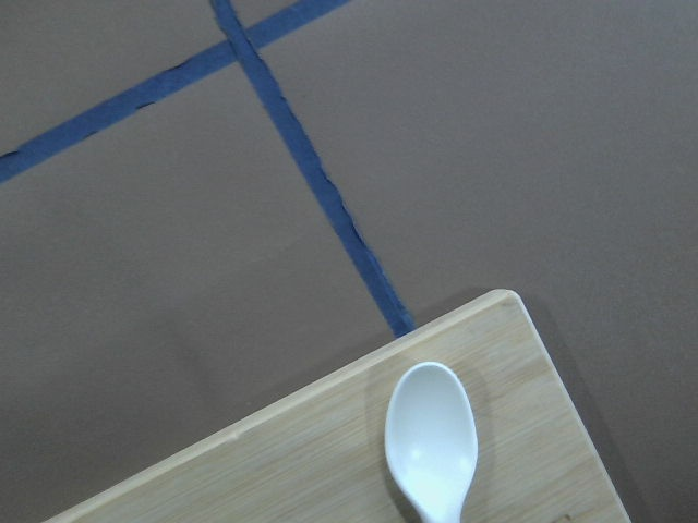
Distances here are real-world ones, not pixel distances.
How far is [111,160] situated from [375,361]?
0.429 feet

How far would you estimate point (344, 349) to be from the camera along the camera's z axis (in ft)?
0.673

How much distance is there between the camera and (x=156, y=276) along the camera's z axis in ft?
0.661

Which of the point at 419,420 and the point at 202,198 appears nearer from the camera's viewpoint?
the point at 419,420

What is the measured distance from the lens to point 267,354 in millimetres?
203

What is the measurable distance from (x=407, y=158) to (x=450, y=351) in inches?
3.18

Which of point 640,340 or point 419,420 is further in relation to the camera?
point 640,340

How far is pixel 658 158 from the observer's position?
219 millimetres

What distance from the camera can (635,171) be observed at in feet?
0.716

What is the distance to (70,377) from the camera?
19.7 cm

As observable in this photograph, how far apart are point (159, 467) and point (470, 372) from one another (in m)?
0.121

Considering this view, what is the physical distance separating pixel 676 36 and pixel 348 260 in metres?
0.177

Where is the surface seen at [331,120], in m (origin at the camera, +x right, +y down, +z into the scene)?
(-0.008, -0.060, 0.209)

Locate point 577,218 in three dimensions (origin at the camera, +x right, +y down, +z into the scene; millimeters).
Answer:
(97, -20, 215)

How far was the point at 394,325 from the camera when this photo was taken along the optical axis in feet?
0.680

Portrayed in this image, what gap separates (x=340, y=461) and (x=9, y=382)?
0.132 metres

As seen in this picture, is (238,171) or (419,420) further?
(238,171)

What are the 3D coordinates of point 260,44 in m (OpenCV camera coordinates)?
(-0.037, -0.091, 0.208)

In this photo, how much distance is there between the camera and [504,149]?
0.214m

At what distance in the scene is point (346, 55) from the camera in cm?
21.1

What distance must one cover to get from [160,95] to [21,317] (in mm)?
103
